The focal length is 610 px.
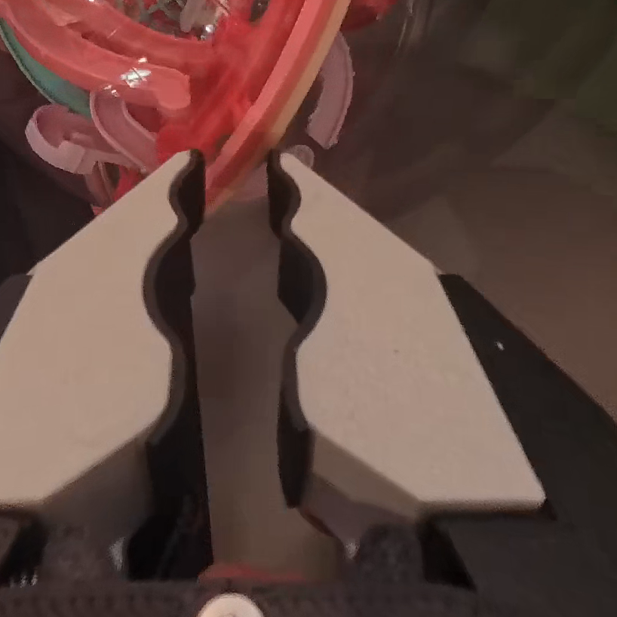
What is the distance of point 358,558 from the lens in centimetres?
6.3

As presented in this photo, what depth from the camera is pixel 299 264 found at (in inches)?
4.15

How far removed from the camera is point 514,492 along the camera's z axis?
0.234 feet

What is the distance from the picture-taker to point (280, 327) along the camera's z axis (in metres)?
0.213

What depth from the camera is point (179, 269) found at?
4.06 inches

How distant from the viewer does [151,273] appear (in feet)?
0.303

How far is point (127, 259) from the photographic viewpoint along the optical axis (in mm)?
94

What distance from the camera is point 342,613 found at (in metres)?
0.056
